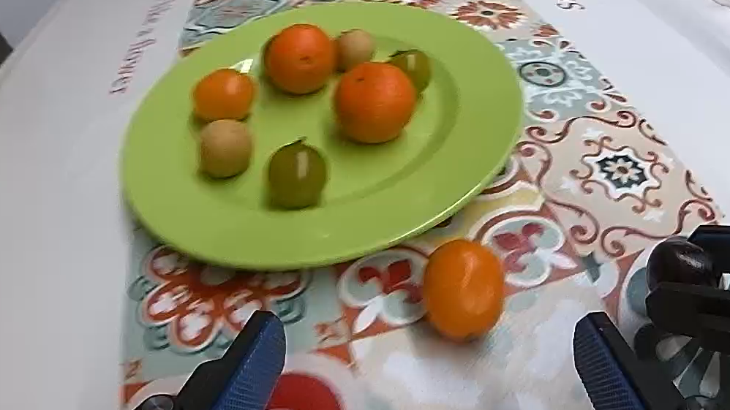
The location of the small orange fruit located at x=464, y=274: how do I move the green plate located at x=391, y=191 there, using the camera's left/right, up/down and forward/back? Measure in cm. Positive means left and up and forward. (-2.8, -2.8, -4.2)
Is the measured width of the small orange fruit located at x=464, y=274 below 7 cm? Yes
For the green plate located at x=391, y=191 to reach the big orange located at x=375, y=99, which vertical direction in the image does it need to move? up
